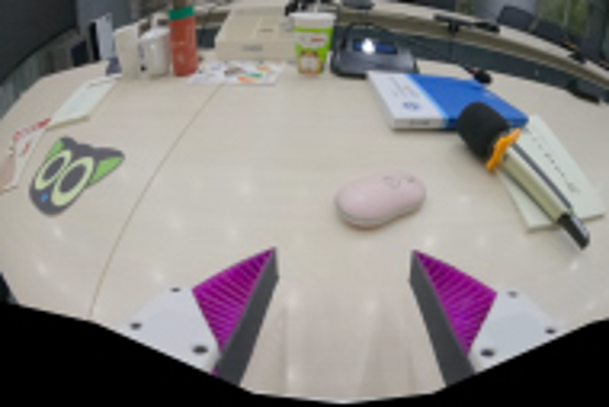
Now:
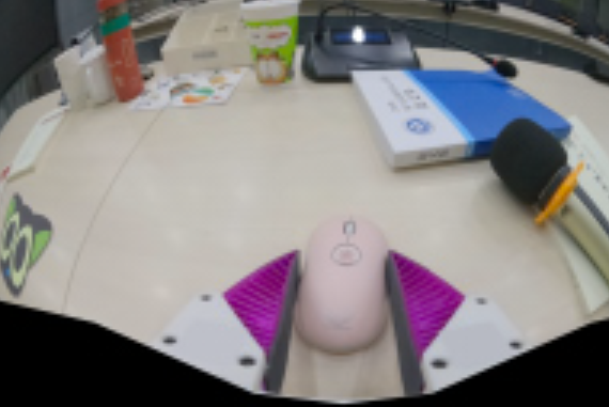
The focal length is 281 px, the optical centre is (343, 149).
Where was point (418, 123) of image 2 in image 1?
[411, 104]
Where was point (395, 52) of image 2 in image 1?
[400, 61]
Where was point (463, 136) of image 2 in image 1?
[440, 114]
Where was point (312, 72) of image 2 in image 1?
[337, 69]
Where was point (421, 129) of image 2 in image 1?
[412, 108]
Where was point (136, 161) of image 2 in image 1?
[207, 114]
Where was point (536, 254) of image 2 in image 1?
[487, 187]
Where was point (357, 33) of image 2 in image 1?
[372, 44]
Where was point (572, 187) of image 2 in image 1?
[509, 143]
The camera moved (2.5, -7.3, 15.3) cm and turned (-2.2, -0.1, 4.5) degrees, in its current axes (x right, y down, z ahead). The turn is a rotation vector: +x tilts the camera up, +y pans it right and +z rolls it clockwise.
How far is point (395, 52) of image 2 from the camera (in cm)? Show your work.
In image 1: (400, 61)
Lens distortion: small
Without the rotation = (400, 61) rotated by (2.2, 0.1, -4.5) degrees = (394, 45)
Shift in y = 45 - 52 = -7 px, too small to triangulate
Depth: about 46.2 cm
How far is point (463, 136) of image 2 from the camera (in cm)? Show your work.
In image 1: (440, 114)
Lens distortion: too large to triangulate
Depth: about 28.5 cm
